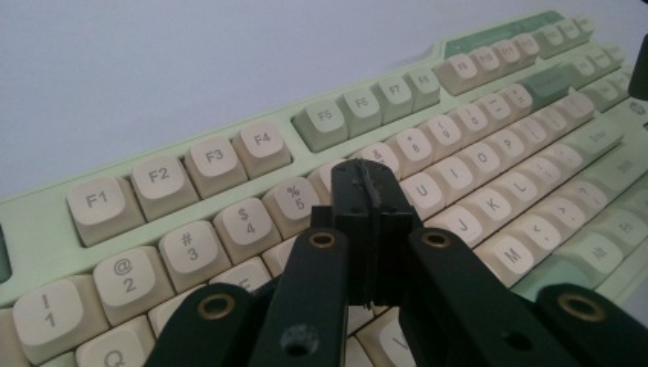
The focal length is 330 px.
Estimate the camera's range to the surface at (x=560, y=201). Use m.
Looks like 0.140 m.
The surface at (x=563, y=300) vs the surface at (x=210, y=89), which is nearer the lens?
The surface at (x=563, y=300) is in front.
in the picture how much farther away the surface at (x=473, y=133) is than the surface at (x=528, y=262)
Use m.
Approximately 0.029 m.
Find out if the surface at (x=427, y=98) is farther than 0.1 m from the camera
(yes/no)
yes
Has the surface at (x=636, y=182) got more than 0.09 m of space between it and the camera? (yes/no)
yes
